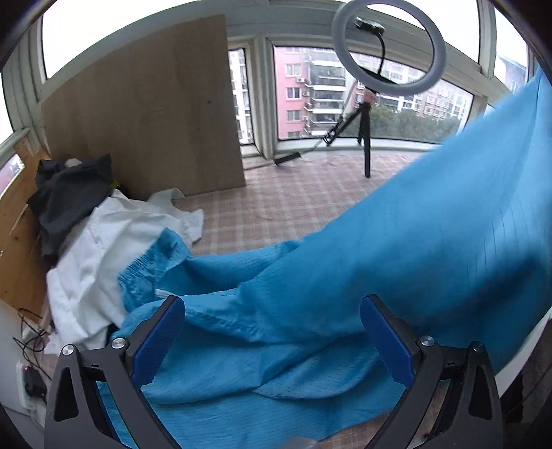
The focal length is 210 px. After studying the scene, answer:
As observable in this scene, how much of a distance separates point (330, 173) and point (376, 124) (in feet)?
0.98

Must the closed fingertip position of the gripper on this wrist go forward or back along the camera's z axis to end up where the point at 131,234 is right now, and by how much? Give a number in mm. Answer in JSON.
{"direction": "forward", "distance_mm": 154}

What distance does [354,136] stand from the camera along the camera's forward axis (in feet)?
2.06

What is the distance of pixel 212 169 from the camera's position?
46.0 centimetres

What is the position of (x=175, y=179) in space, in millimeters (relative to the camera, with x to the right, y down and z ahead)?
(-232, -127, 454)

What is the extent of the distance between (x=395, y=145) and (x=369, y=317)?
29.11 inches

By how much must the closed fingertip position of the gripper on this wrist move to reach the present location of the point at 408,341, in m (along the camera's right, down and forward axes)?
(0.054, 0.008, -0.066)

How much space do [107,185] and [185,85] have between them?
0.26m

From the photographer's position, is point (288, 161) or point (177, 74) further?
point (288, 161)

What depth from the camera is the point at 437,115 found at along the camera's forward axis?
54.3cm

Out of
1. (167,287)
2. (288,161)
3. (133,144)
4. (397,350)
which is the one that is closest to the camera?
(397,350)

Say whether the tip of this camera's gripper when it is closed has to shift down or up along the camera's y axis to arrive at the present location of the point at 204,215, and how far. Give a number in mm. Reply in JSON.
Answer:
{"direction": "up", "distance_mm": 74}

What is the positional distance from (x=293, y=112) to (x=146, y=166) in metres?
0.42

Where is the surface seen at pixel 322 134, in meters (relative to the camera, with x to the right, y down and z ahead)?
(0.154, -0.307, 0.601)

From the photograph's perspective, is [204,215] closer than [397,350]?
No

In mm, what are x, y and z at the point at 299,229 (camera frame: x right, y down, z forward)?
(52, -7, 417)

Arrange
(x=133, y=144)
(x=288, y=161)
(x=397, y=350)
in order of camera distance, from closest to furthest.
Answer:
(x=397, y=350) → (x=133, y=144) → (x=288, y=161)

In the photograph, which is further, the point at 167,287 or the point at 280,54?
the point at 280,54

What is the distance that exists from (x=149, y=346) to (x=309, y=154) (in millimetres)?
615

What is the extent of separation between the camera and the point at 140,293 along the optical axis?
242 mm

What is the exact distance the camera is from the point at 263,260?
30.3cm

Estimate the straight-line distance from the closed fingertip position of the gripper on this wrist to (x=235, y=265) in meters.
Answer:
0.18

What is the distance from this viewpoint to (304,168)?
1.791 feet

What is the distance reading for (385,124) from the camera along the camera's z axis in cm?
59.3

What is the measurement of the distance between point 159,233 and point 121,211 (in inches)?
3.13

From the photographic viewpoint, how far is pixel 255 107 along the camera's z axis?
47.3 centimetres

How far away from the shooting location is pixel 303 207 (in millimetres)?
455
